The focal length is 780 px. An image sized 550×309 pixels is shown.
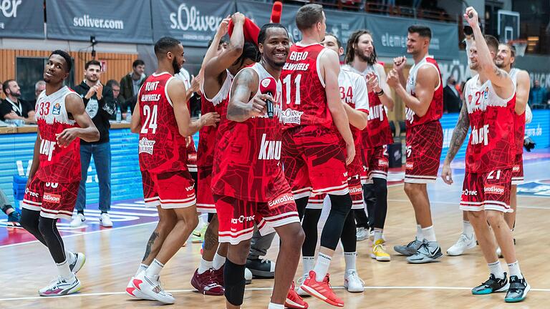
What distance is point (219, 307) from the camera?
19.4 ft

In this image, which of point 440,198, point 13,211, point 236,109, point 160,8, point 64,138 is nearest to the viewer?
point 236,109

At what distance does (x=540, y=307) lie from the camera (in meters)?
5.75

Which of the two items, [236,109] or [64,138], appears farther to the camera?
[64,138]

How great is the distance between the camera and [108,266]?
761cm

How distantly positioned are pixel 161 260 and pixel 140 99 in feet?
4.33

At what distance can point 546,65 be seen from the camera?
30.2 meters

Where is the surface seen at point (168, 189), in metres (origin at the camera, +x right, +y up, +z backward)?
(-0.84, -0.28, -6.15)

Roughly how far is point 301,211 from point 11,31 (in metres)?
8.97

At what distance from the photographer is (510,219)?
7922 millimetres

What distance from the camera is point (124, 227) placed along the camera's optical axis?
9.99 m

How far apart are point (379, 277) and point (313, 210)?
1068 mm

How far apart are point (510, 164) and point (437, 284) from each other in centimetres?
121

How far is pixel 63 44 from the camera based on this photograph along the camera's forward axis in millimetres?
15047

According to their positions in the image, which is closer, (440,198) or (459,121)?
(459,121)

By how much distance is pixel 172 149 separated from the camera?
618cm

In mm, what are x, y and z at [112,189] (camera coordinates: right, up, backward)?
(-2580, -564, -12359)

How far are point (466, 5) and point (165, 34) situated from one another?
46.9 ft

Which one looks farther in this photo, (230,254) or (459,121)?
(459,121)

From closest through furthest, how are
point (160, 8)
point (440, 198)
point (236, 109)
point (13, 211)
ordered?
1. point (236, 109)
2. point (13, 211)
3. point (440, 198)
4. point (160, 8)

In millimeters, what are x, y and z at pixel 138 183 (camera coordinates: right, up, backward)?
(-2240, -476, -12758)

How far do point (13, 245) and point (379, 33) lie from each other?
1361cm

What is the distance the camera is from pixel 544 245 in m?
8.32
